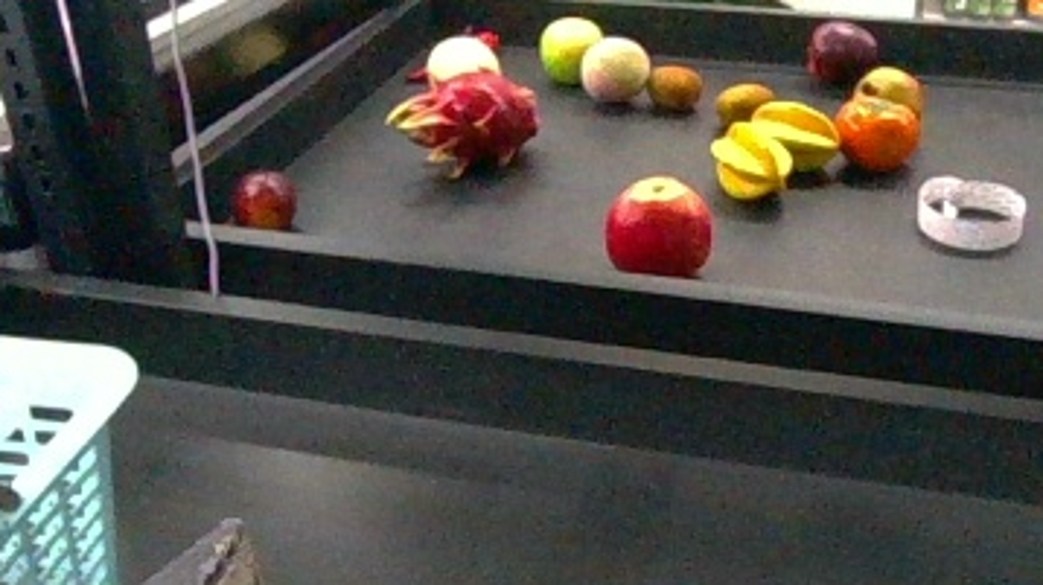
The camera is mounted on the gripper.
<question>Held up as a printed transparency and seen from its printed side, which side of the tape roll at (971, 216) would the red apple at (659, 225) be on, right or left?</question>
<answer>Left</answer>
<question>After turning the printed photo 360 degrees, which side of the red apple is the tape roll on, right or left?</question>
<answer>Right</answer>
